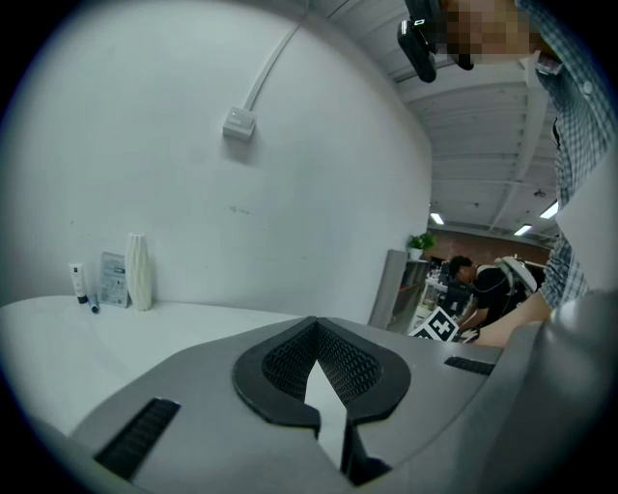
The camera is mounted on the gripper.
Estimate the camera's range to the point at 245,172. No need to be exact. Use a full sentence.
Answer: In this image, the depth of the point at 245,172 is roughly 0.41 m.
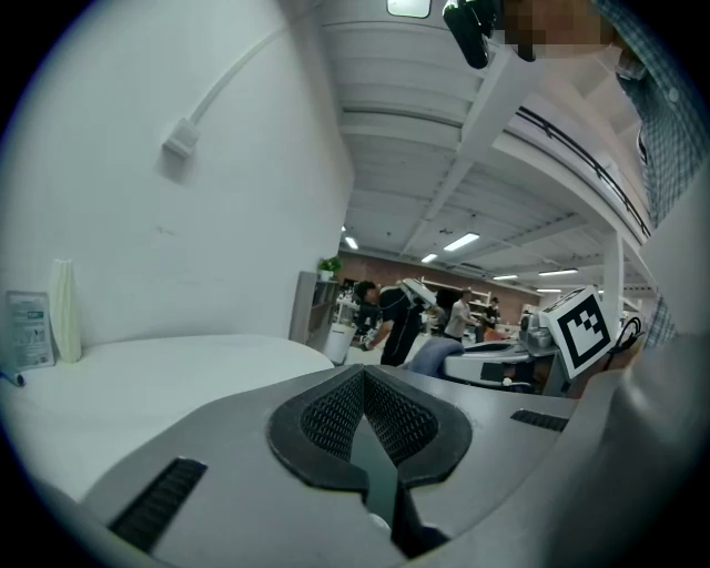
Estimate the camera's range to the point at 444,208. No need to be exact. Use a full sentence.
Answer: In this image, the depth of the point at 444,208 is roughly 2.61 m.
